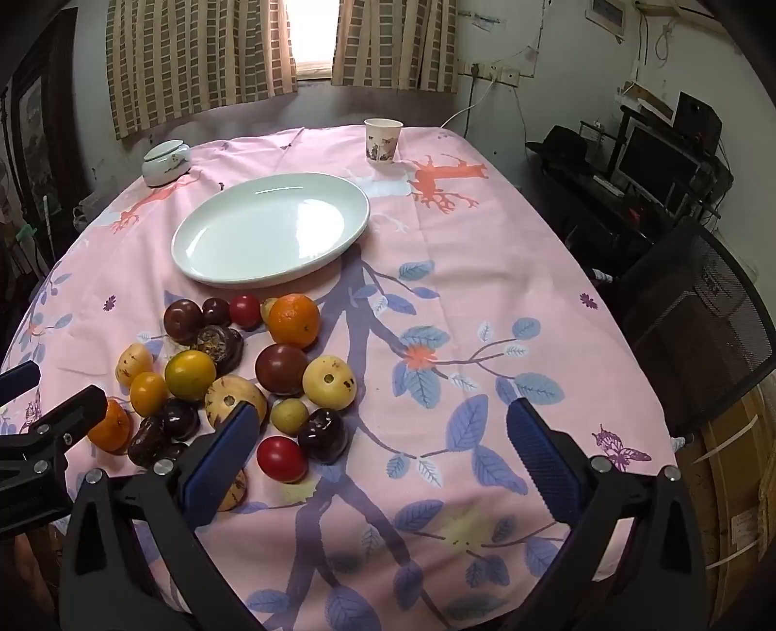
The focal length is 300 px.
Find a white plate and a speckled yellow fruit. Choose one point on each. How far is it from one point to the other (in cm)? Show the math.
White plate: at (265, 231), depth ≈ 35.3 cm
Speckled yellow fruit: at (327, 382), depth ≈ 19.3 cm
Difference across the image ≈ 19.2 cm
Depth difference = 35.3 - 19.3 = 16.0 cm
Straight-line distance = sqrt(difference across the image^2 + depth difference^2) = sqrt(19.2^2 + 16.0^2) = 25.0 cm
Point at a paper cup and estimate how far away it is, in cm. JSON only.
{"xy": [383, 132], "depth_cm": 46.7}
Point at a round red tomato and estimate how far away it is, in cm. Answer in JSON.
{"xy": [279, 456], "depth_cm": 16.2}
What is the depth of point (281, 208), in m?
0.39
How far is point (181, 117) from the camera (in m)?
0.86
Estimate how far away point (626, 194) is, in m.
0.78
